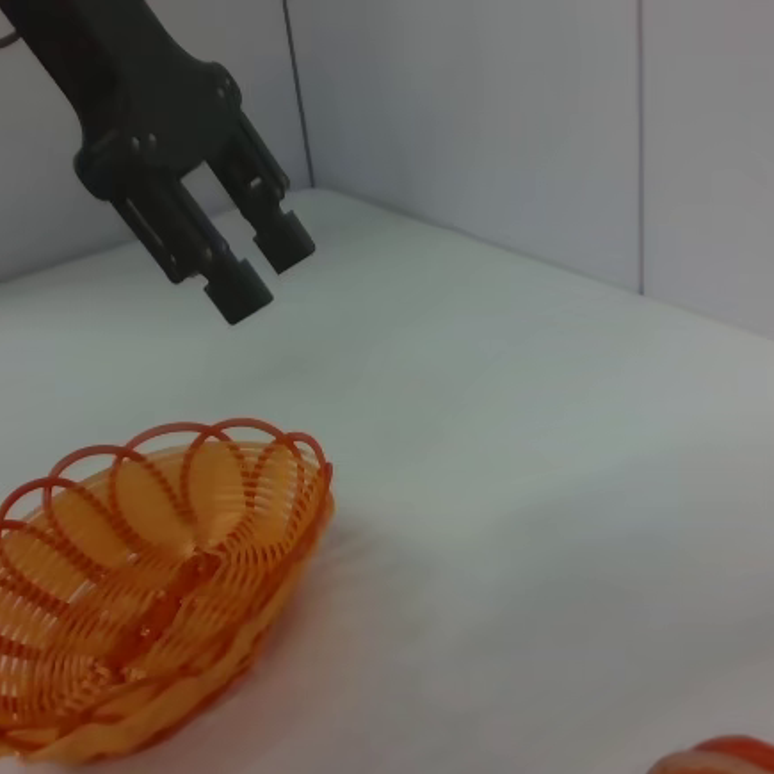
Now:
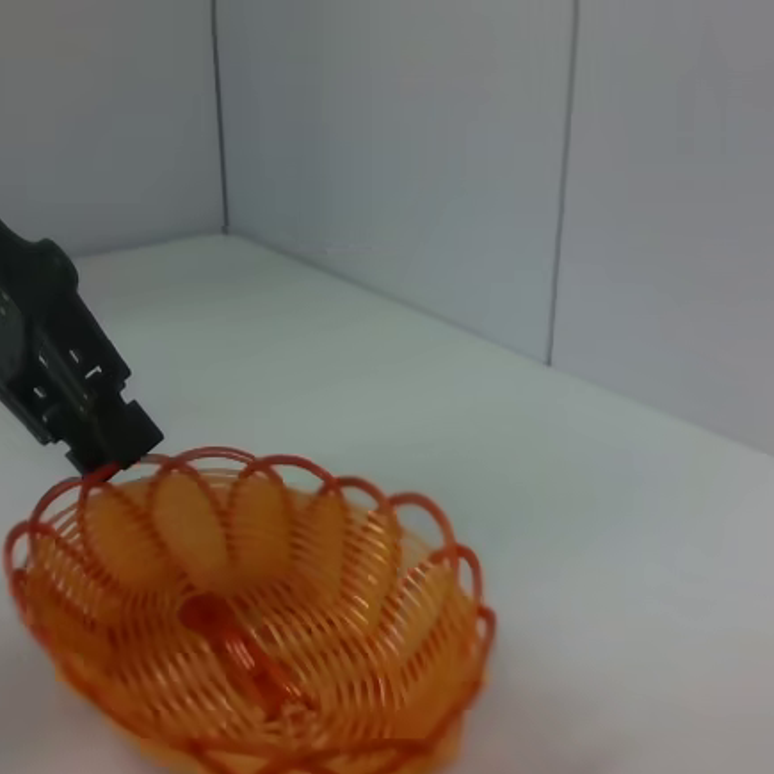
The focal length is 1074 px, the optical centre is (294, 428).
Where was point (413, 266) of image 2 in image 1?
[498, 205]
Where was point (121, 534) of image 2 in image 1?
[249, 509]
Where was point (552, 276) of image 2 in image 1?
[636, 206]
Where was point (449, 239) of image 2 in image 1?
[531, 176]
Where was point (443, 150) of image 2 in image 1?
[517, 90]
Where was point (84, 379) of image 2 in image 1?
moved
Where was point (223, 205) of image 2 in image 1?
[306, 159]
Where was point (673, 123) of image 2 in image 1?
[743, 48]
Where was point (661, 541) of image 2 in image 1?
[758, 466]
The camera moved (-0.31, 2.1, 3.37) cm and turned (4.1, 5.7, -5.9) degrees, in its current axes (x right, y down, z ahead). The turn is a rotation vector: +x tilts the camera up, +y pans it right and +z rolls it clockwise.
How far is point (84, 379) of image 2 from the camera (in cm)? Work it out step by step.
Same point in image 1: it moved, so can't triangulate
Estimated depth: about 36.9 cm
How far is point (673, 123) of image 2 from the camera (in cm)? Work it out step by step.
Same point in image 1: (743, 48)
Lens distortion: small
With the camera's turn undone = (743, 48) rotated by (-4.1, -5.7, 5.9) degrees = (645, 184)
Disparity in y = 184 - 123 = 61 px
Pixels from centre = 184 - 428 = -244 px
Depth = (focal length * move down - pixels from centre * move ahead) / disparity = (1074 * 2.1 - (-244) * 3.37) / 61 = (2255.4 - (-822.28)) / 61 = 3077.68 / 61 = 50.5 cm
